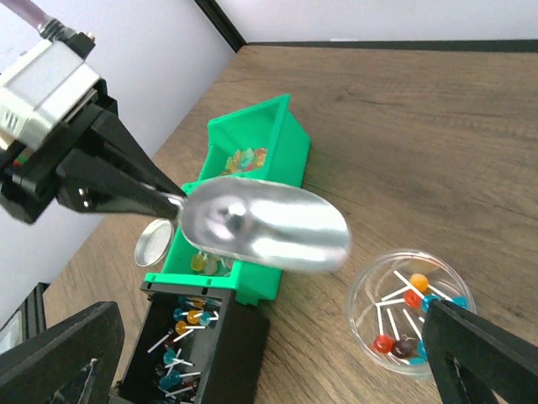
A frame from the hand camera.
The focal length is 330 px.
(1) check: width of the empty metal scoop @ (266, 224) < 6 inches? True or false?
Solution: True.
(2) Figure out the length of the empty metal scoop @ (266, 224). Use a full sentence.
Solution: The true length of the empty metal scoop @ (266, 224), not its pixel size, is 4.6 inches.
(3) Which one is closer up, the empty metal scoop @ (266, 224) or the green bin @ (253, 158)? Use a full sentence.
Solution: Measured from the camera, the closer of the empty metal scoop @ (266, 224) and the green bin @ (253, 158) is the empty metal scoop.
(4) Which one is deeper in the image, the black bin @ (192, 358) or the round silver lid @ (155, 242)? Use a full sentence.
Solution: As for the round silver lid @ (155, 242) and the black bin @ (192, 358), the farther away is the round silver lid.
